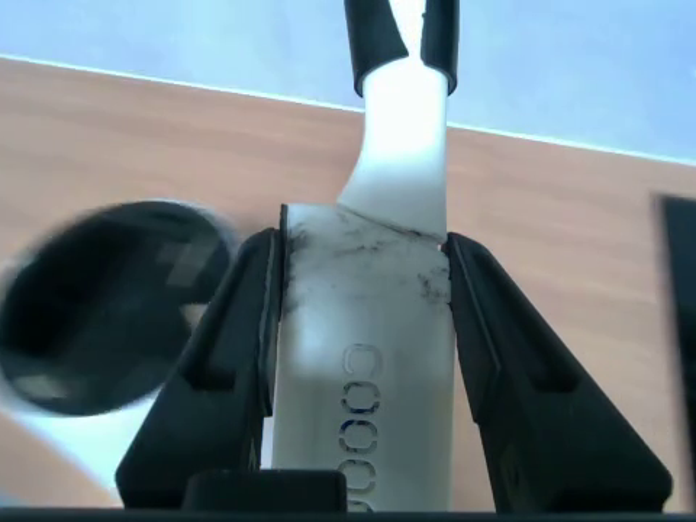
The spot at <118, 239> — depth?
11.8 inches

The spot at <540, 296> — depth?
20.5 inches

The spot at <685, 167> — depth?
24.9 inches

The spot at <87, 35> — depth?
30.4 inches

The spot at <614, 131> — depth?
25.0 inches

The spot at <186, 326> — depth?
10.3 inches

